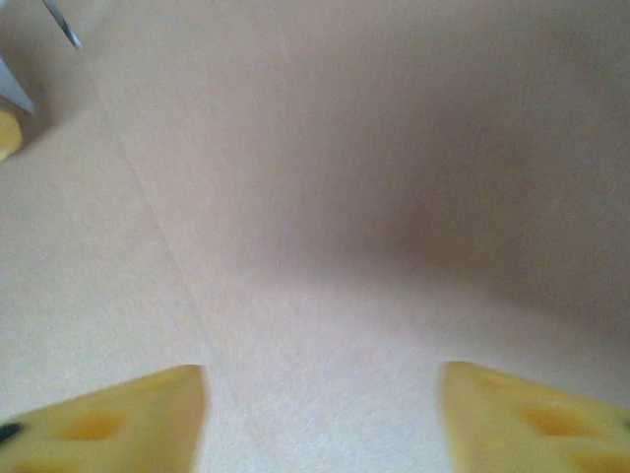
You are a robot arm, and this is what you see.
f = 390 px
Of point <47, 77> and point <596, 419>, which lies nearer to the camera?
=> Closer: point <596, 419>
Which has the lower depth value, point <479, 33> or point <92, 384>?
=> Point <479, 33>.
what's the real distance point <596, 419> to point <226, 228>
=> They're about 5.3in apart.
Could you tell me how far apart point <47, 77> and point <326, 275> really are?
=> roughly 7.8in
